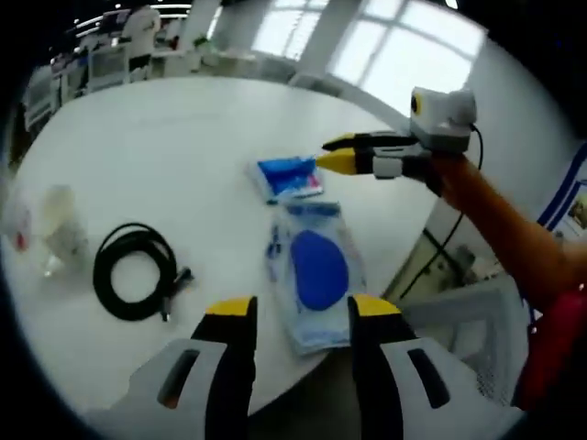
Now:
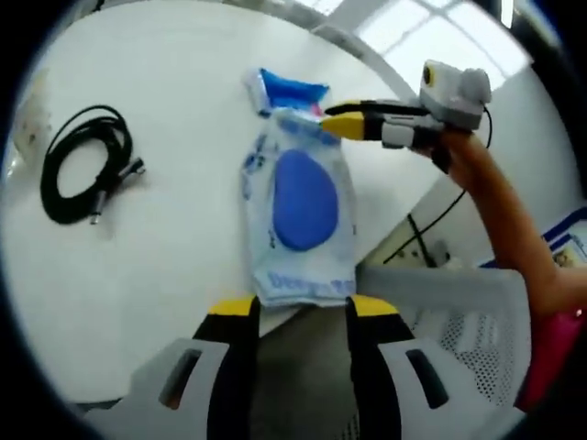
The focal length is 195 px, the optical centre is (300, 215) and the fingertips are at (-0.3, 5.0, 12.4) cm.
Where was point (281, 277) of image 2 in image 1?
[309, 333]
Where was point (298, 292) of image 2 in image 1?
[323, 341]
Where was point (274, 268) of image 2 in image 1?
[304, 327]
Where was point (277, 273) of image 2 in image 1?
[306, 331]
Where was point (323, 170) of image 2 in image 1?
[329, 240]
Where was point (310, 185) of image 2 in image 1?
[321, 257]
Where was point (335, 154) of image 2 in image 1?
[337, 222]
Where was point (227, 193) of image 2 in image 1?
[258, 280]
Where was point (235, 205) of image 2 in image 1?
[267, 289]
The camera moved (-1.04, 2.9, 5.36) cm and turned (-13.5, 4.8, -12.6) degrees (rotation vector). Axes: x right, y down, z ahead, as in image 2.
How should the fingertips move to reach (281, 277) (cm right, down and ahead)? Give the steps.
Same point in image 1: (309, 333)
Lens distortion: too large to triangulate
Estimated depth ~ 14.4 cm
Right of the camera ~ -1.5 cm
Down from the camera ~ 4.8 cm
Offset = (right, down, depth) - fingertips = (-1.5, 4.8, 14.4) - (-0.3, 5.0, 12.4) = (-1.2, -0.2, 2.0) cm
If I closed now, would that point be between the fingertips? no
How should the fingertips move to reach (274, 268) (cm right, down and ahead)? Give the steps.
Same point in image 1: (304, 327)
Lens distortion: too large to triangulate
Estimated depth ~ 14.9 cm
Right of the camera ~ -2.1 cm
Down from the camera ~ 4.2 cm
Offset = (right, down, depth) - fingertips = (-2.1, 4.2, 14.9) - (-0.3, 5.0, 12.4) = (-1.8, -0.8, 2.5) cm
If I closed now, would that point be between the fingertips? no
